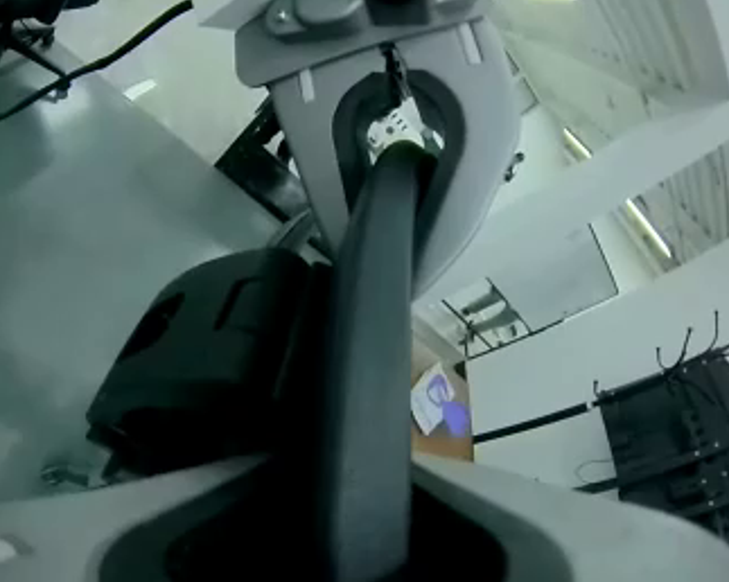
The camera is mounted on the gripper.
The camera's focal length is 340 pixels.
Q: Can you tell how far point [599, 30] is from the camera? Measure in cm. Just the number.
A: 224.6
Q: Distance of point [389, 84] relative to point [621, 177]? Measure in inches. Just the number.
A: 75.2
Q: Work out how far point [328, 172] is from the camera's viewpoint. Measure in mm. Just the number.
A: 135
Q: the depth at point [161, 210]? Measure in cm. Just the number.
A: 125.6
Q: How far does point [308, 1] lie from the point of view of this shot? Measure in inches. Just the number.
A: 3.8
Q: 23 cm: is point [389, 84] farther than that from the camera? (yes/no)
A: no
